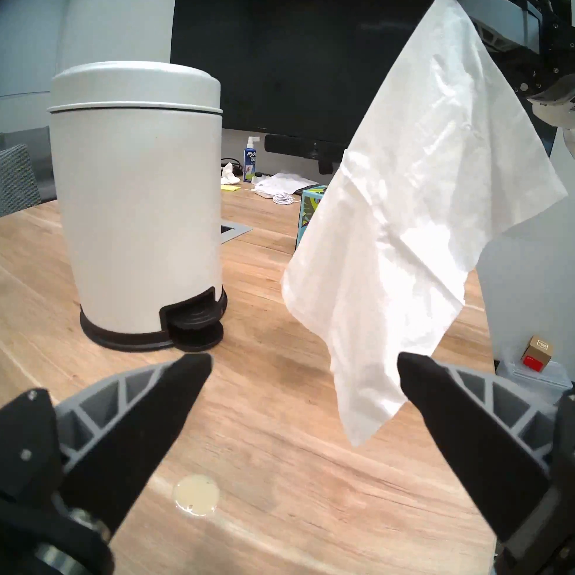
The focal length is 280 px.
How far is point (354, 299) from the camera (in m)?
0.158
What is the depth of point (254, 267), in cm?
50.0
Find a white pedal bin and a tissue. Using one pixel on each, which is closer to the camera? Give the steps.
White pedal bin: pixel (137, 203), depth ≈ 22.7 cm
Tissue: pixel (412, 203), depth ≈ 14.1 cm
Comparison: 14.1 < 22.7
Answer: tissue
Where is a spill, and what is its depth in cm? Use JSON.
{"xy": [195, 494], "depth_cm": 17.9}
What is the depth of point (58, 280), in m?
0.377
